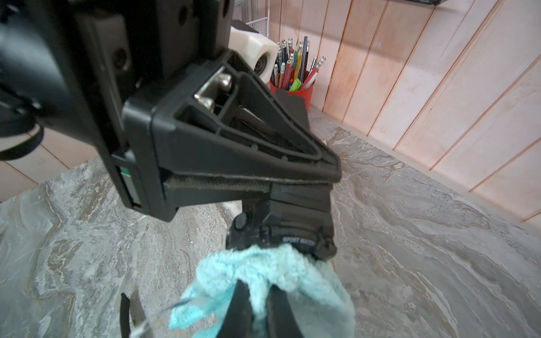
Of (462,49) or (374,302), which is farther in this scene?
(462,49)

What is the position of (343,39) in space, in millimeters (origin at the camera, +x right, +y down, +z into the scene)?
(191, -270, 427)

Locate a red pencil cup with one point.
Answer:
(292,88)

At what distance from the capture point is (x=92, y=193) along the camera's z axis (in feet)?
1.26

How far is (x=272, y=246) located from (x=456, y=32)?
1.442 feet

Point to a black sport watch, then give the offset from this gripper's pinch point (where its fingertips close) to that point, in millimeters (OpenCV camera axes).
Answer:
[292, 231], offset (9, -26, -15)

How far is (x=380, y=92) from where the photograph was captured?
1.369 ft

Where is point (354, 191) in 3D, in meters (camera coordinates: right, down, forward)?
(0.180, 0.043, 0.358)

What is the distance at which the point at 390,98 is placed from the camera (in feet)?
1.34

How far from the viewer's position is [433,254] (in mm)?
285

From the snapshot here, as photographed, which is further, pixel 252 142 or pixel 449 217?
pixel 449 217

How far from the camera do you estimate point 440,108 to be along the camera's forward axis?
0.35m

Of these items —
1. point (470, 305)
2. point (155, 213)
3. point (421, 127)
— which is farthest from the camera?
point (421, 127)

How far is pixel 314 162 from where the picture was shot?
9.2 centimetres

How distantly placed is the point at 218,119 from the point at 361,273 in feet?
1.00

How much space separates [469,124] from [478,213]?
0.471 feet

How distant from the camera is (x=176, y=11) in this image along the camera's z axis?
65 mm

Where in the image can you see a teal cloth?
[264,272]

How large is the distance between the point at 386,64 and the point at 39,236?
0.72 m

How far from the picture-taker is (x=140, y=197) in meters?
0.09
